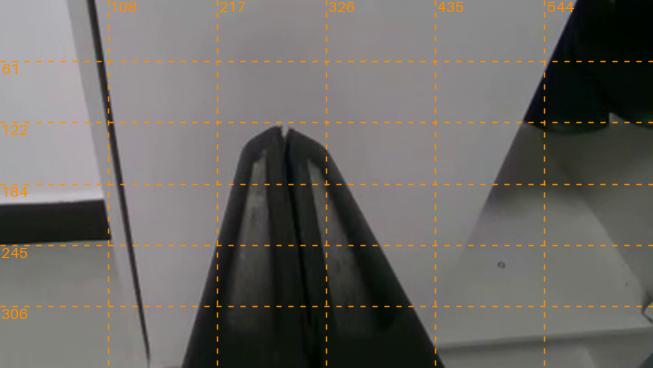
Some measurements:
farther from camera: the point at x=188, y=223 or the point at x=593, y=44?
The point at x=593, y=44
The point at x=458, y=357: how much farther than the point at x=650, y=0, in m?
0.129 meters
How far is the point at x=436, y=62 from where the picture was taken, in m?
0.299 meters
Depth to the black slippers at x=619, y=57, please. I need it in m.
0.479 meters
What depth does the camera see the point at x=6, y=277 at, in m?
0.636 meters
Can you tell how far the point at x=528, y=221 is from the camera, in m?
0.632 meters
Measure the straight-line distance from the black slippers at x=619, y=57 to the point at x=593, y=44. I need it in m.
0.020 meters
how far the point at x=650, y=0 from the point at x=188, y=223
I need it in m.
0.398 meters
